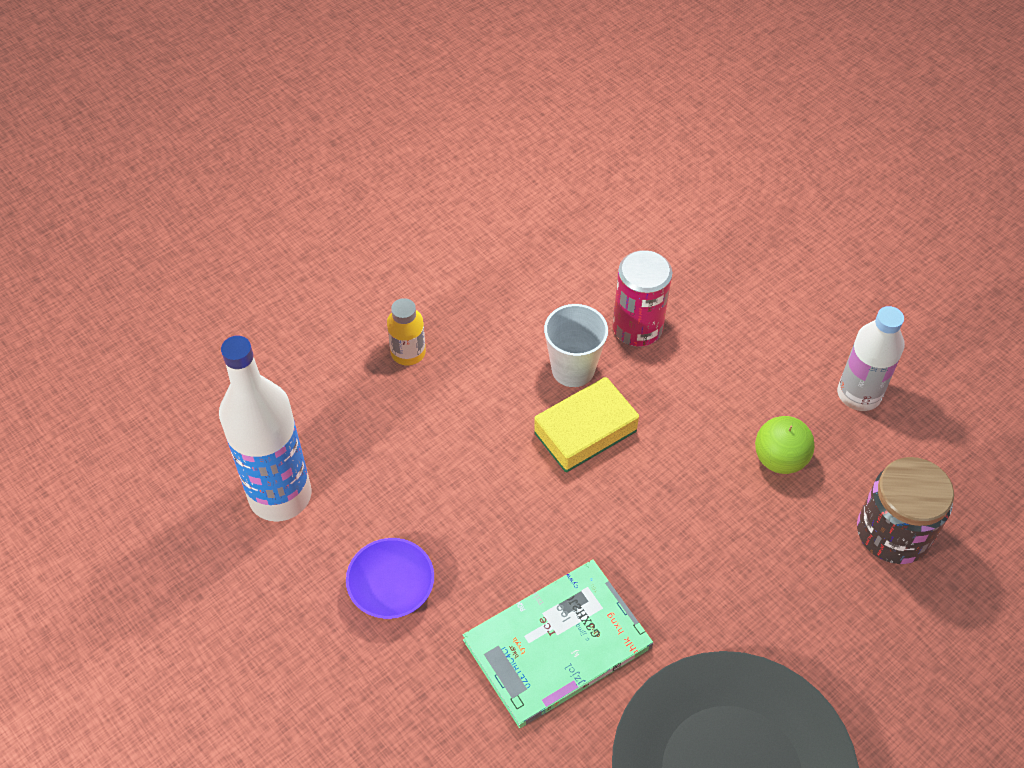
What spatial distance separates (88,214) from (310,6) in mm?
510

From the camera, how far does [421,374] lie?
1649 mm

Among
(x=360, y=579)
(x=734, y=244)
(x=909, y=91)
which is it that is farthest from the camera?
(x=909, y=91)

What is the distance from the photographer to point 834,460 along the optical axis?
1.580 m

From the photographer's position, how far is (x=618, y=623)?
1444mm

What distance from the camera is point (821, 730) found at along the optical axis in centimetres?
137.6

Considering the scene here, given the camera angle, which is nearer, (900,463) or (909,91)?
(900,463)

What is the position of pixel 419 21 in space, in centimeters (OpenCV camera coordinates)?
(-14.4, -56.5, 201.9)

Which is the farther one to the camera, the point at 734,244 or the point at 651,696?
the point at 734,244

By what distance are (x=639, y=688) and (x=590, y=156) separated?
805 millimetres

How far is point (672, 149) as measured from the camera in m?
1.868

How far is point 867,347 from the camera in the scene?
60.21 inches

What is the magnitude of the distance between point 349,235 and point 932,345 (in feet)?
2.588

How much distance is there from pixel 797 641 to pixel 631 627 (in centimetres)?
18.7

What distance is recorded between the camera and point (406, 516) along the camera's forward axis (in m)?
1.535

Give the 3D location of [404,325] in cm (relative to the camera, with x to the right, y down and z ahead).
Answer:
(-13.3, -7.2, 159.7)

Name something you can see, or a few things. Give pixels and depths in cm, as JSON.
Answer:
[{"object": "book", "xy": [557, 643], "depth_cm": 143.1}, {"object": "bowl", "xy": [390, 578], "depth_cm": 148.6}]

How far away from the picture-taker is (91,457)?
157.9 centimetres
